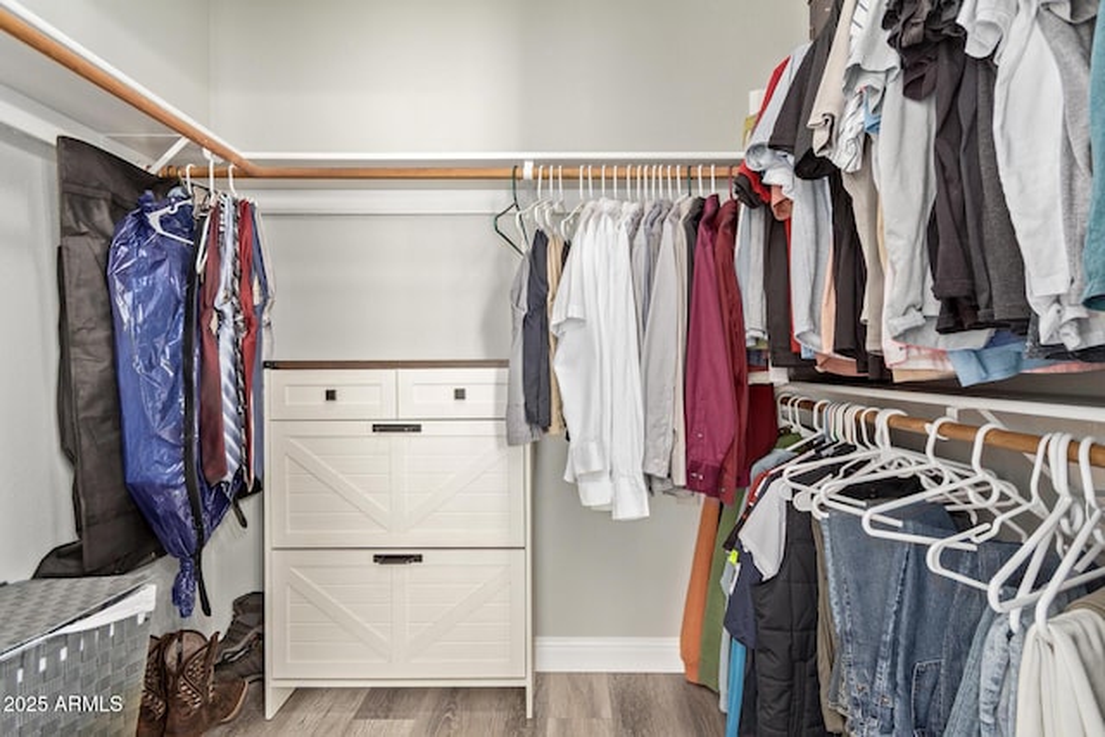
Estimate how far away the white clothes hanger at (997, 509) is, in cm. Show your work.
Opposite edges: (982, 426), (982, 591)
Actual size across the line of sight ≈ 22.5 cm
Size in pixels = 591 - 426 = 165 px
Focal length ≈ 690 px
Depth = focal length · actual size / size in pixels = 690 · 22.5 / 165 = 94.1 cm
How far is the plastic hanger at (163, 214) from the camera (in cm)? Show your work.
Opposite edges: (145, 214), (192, 243)
Actual size across the line of sight ≈ 15.4 cm
Size in pixels = √((192 - 145)² + (243 - 214)²) = 55 px
Depth = focal length · actual size / size in pixels = 690 · 15.4 / 55 = 193.2 cm
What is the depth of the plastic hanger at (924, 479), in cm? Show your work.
Opposite edges: (861, 481), (1001, 481)
Actual size across the line of sight ≈ 22.4 cm
Size in pixels = 1001 - 861 = 140 px
Depth = focal length · actual size / size in pixels = 690 · 22.4 / 140 = 110.4 cm
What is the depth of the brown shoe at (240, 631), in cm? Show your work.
Opposite edges: (255, 591), (233, 661)
Actual size across the line of sight ≈ 26.4 cm
Size in pixels = √((255 - 233)² + (661 - 591)²) = 73 px
Depth = focal length · actual size / size in pixels = 690 · 26.4 / 73 = 249.5 cm
